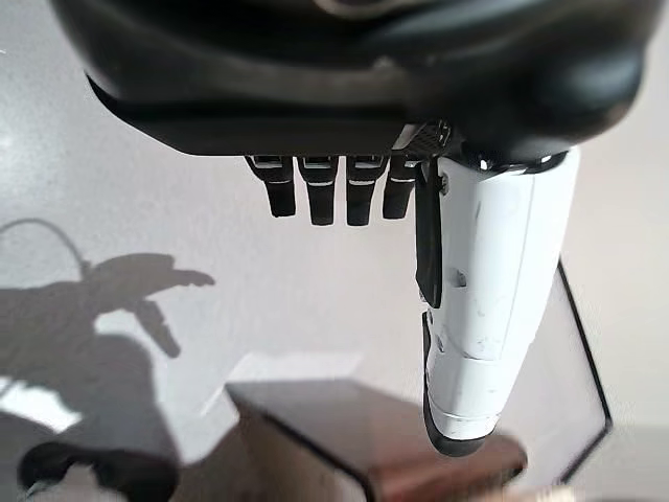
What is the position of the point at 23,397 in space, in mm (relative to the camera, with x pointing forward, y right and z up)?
(369, -346, -165)

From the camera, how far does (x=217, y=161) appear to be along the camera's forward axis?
56.0cm

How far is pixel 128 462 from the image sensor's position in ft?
1.37

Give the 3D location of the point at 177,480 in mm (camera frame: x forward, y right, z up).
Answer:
(447, -216, -307)

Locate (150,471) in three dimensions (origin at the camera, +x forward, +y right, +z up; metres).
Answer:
(0.429, -0.242, -0.283)

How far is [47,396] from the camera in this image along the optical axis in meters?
0.38

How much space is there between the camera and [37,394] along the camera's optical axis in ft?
1.24

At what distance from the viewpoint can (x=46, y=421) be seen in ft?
1.24

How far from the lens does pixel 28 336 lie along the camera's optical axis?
381 mm

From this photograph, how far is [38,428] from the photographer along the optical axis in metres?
0.37

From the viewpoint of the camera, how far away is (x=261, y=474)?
1.690 ft

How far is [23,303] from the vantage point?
1.259ft
